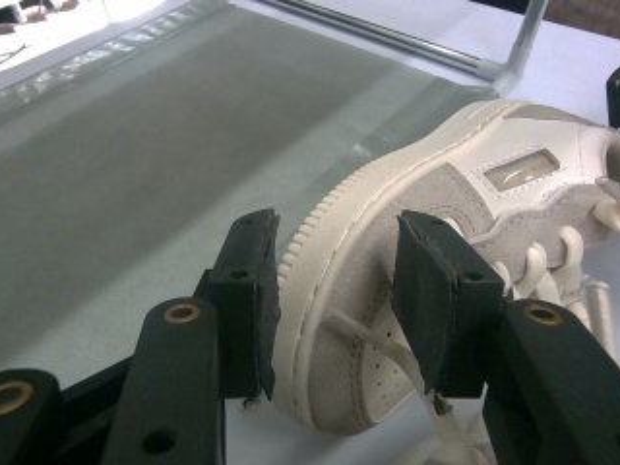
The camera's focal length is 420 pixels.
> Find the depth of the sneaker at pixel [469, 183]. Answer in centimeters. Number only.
11.1
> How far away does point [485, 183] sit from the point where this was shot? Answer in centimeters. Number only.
11.2
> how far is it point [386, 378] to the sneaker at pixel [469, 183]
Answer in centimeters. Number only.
5.6
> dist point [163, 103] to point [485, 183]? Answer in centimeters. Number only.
22.5
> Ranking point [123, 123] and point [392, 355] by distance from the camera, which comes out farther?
point [123, 123]
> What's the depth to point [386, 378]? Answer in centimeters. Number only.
11.3
